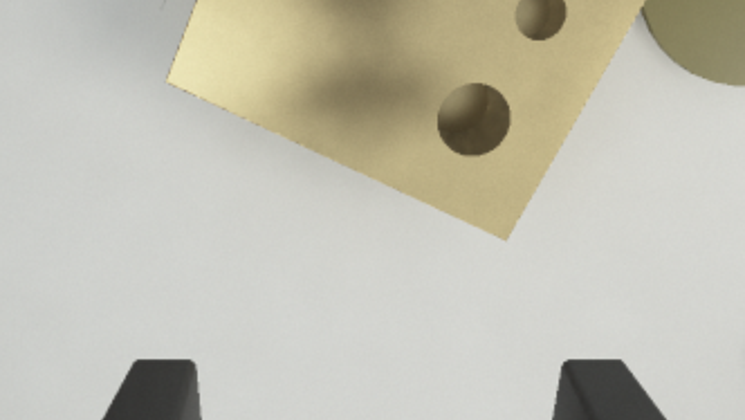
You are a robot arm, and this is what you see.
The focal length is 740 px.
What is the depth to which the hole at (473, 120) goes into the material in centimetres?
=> 4.3 cm.
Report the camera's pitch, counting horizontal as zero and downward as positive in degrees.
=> 74°.
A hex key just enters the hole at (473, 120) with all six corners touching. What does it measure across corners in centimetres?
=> 2.3 cm.
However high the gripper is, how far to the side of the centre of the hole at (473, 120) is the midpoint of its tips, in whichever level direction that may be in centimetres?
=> 3.6 cm.
